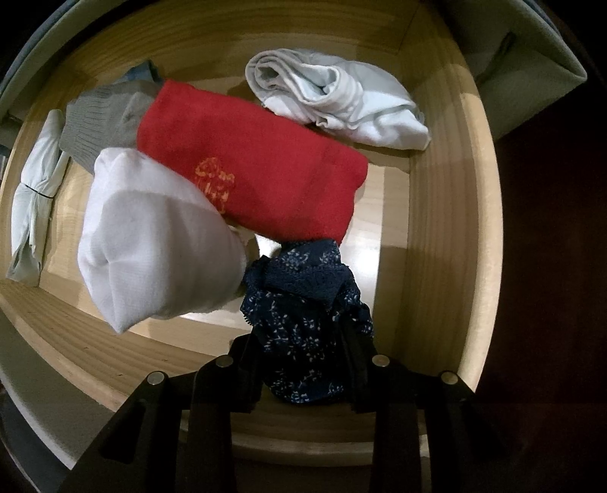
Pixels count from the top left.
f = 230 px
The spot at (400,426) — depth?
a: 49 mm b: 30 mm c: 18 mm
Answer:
a
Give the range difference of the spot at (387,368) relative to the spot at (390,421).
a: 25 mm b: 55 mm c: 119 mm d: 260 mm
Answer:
a
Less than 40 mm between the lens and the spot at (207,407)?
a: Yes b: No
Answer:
b
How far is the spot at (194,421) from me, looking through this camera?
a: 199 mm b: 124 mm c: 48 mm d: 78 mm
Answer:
c
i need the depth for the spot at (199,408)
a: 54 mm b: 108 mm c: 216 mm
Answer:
a
